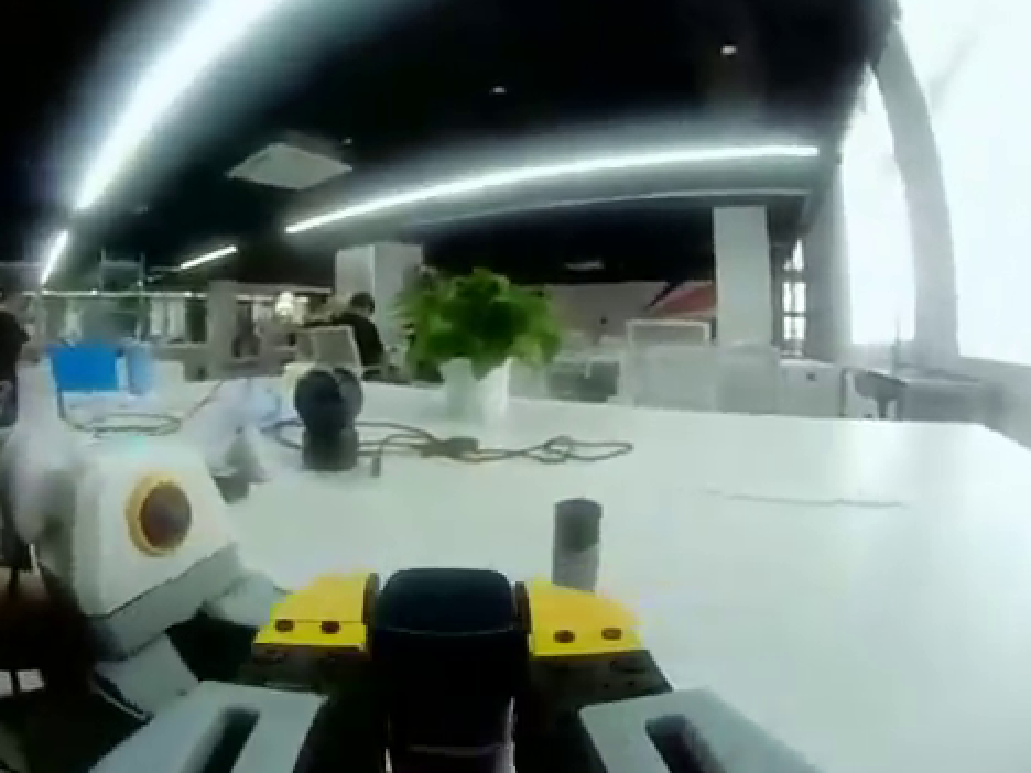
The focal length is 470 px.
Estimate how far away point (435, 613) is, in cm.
8.3
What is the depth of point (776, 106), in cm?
255.3
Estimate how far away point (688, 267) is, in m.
4.790
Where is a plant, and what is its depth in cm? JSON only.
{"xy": [481, 320], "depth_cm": 89.9}
